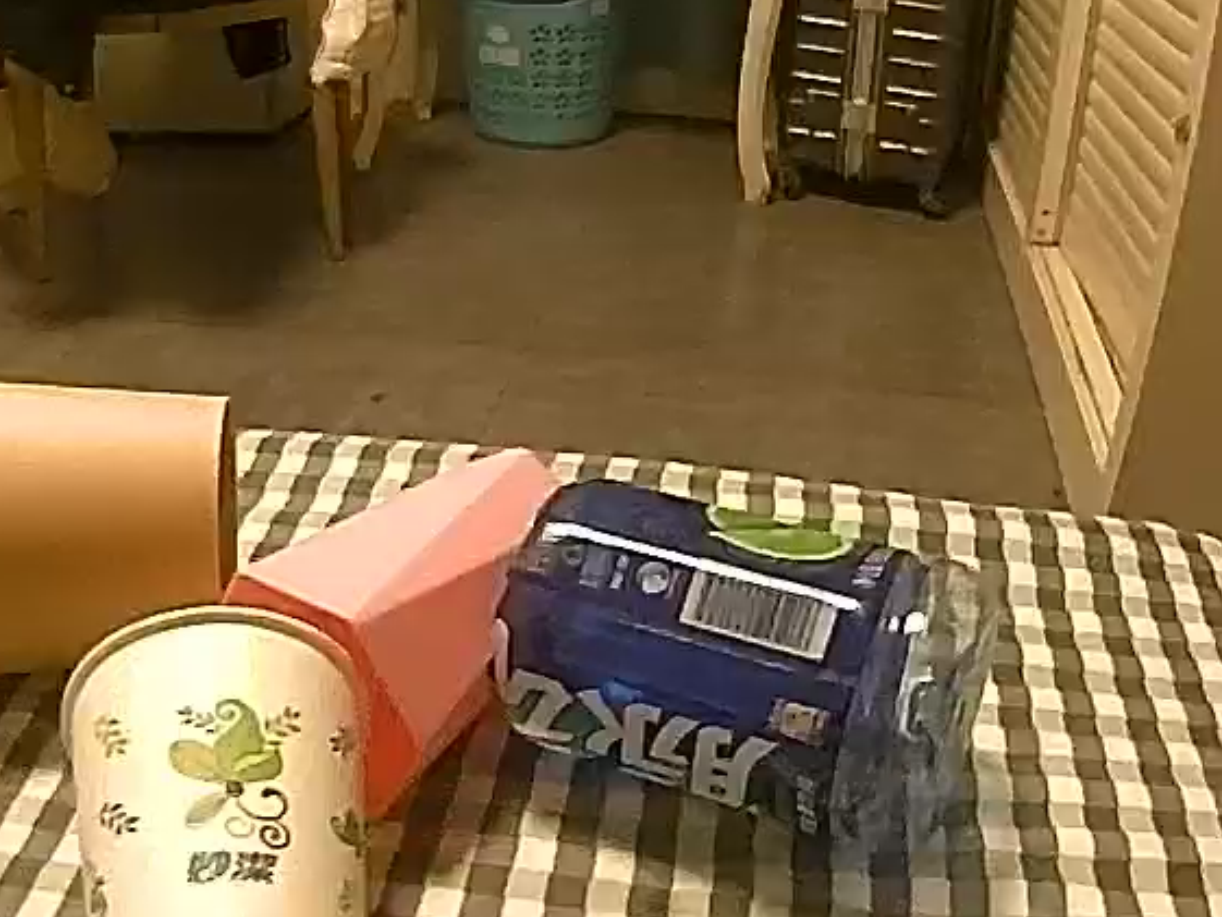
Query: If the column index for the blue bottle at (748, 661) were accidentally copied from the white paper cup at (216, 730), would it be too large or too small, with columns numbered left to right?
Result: too small
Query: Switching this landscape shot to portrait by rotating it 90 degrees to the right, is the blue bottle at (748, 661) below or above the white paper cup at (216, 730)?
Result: below
